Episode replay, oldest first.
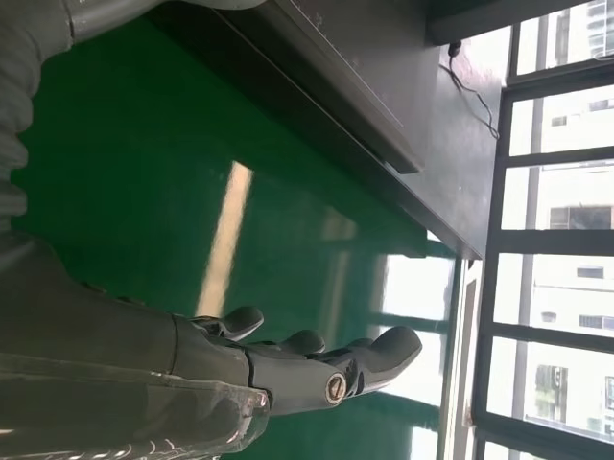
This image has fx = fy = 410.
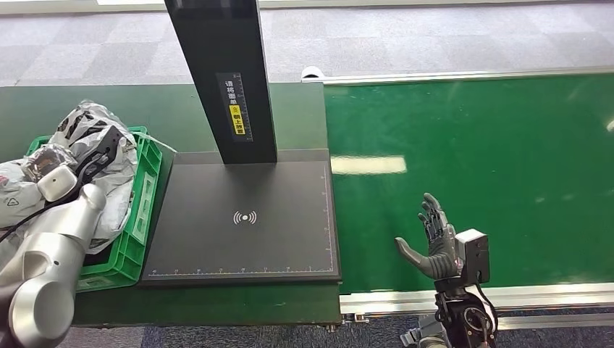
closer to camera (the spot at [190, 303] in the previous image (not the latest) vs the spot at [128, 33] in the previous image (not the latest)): the spot at [128, 33] in the previous image (not the latest)
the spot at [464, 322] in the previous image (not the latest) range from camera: 674 mm
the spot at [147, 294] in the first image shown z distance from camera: 251 mm
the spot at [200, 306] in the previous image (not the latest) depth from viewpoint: 282 mm
